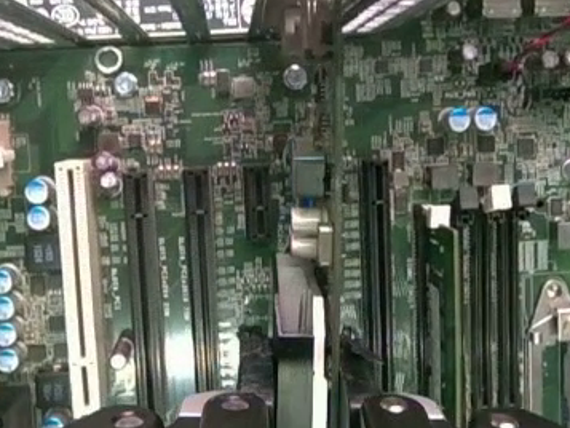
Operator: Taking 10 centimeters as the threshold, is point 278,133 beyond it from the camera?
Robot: Yep
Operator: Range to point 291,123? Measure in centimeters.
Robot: 22.0
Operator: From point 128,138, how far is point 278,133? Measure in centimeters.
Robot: 5.2
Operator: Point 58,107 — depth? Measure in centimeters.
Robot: 21.2
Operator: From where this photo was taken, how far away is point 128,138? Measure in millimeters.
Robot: 214
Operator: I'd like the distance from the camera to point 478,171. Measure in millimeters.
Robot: 225
